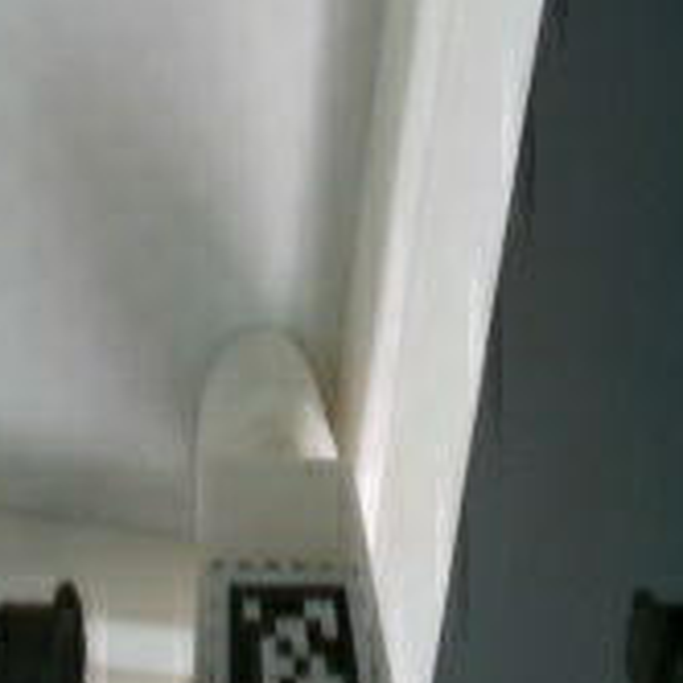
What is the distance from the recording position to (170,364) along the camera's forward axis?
16.2cm

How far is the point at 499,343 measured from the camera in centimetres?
18.7

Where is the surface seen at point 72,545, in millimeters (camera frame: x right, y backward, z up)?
(-65, -156, -28)

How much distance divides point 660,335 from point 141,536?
0.153 meters

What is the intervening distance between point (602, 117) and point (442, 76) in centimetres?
6.6

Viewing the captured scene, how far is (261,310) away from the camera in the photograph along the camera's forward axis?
0.541 feet

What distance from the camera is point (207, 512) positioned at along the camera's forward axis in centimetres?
11.8

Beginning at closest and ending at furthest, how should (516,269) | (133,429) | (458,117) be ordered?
(458,117)
(133,429)
(516,269)

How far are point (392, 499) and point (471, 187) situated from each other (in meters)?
0.044

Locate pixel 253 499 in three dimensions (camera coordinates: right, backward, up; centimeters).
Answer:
(-1.7, -12.2, -1.7)

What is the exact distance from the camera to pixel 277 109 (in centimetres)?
15.7

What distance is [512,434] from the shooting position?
0.632 ft

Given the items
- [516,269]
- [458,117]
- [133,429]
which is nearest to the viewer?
[458,117]

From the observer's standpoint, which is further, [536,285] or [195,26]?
[536,285]

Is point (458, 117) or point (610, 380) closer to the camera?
point (458, 117)

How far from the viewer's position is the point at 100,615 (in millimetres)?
143

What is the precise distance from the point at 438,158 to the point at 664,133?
8.4 centimetres

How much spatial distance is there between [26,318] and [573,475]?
0.155 m

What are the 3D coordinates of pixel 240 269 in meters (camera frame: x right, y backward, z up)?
(-0.025, -0.162, 0.010)

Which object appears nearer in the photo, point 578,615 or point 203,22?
point 203,22

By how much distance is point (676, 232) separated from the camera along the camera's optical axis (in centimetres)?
19.4

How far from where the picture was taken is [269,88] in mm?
156

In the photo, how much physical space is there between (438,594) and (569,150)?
78 mm
